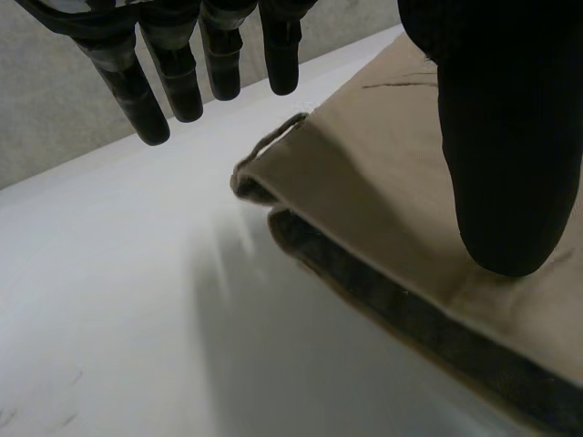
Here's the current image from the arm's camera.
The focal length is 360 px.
> Could you estimate how far the point at (138, 37) is from the camera?
[A] 1229 mm
[B] 598 mm
[B] 598 mm
> How far away from the viewer does the point at (337, 33) sit?
[A] 350 mm
[B] 694 mm
[B] 694 mm
> What distance is the point at (3, 352) from the camera at?
[A] 65 mm
[B] 118 mm
[C] 216 mm
[C] 216 mm
> Taking 240 mm as the threshold, is the point at (236, 424) beyond it from the camera?
[A] Yes
[B] No
[B] No
